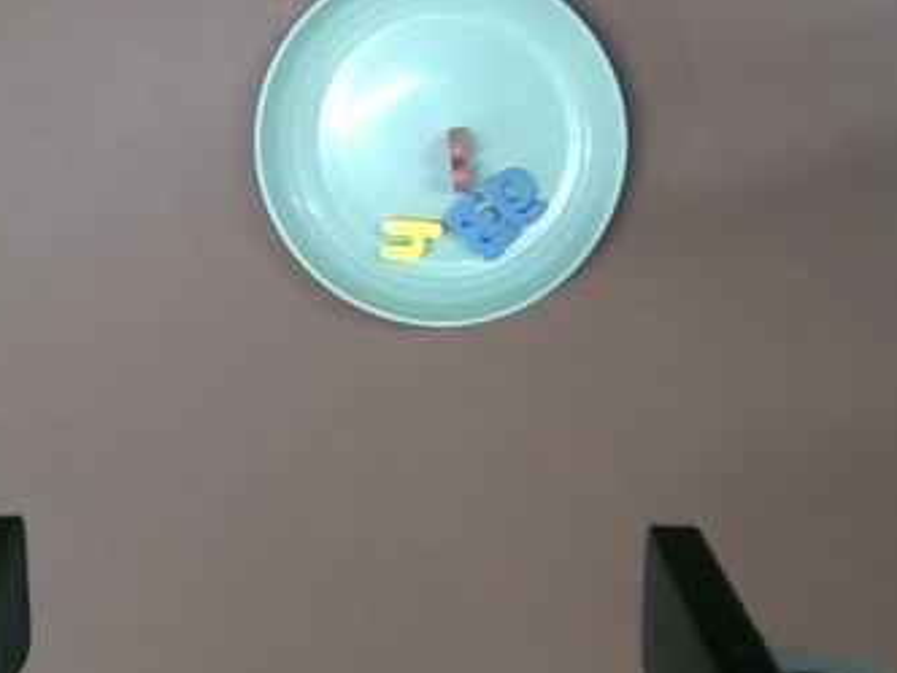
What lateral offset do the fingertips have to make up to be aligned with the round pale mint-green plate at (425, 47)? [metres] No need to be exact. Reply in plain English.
Should be 0.02 meters to the right.
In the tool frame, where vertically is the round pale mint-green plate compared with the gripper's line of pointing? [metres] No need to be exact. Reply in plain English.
It's 0.10 meters up.
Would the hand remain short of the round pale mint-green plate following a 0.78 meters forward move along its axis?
No.
